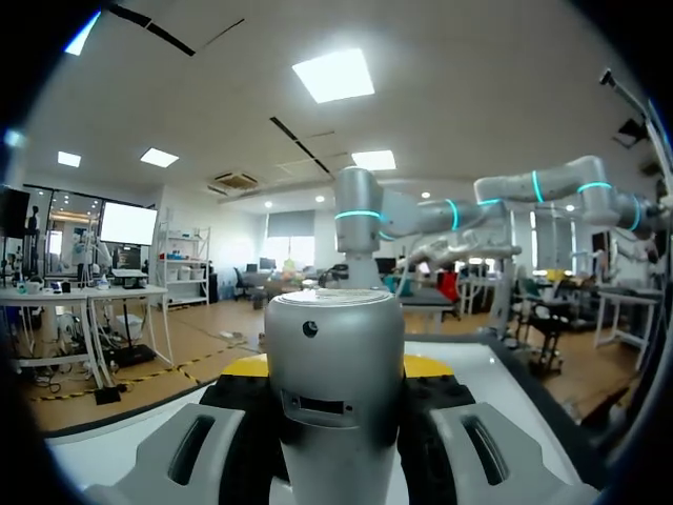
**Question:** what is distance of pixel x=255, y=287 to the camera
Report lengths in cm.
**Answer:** 510.7 cm from the camera.

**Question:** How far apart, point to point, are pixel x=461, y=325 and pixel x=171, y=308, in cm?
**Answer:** Approximately 529.7 cm.

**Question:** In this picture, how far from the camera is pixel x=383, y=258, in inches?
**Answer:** Close to 183.6 in.

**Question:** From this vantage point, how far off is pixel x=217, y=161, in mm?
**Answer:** 2945 mm or so.

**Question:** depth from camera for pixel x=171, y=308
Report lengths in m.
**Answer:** It's roughly 3.344 m from the lens.

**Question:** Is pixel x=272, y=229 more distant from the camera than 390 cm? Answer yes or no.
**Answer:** yes

